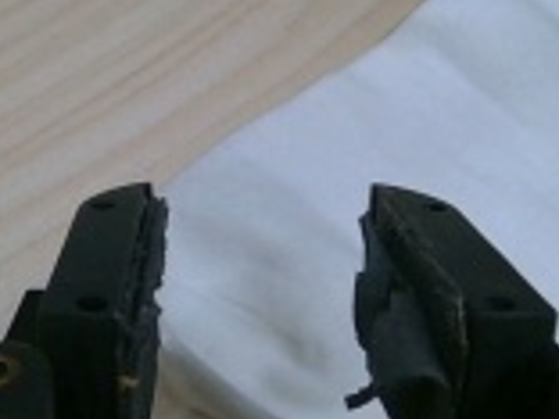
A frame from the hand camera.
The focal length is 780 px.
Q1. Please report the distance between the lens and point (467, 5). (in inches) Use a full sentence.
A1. The camera sees point (467, 5) at a depth of 8.0 inches.

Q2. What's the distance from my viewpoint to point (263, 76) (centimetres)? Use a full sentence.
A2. Point (263, 76) appears at a camera distance of 18.2 centimetres.

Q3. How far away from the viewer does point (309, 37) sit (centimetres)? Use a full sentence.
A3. The distance from the camera to point (309, 37) is 19.0 centimetres.

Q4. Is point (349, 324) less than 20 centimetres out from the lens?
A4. yes

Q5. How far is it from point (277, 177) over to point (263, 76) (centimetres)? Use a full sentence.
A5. Point (263, 76) lies at a distance from point (277, 177) of about 3.1 centimetres.

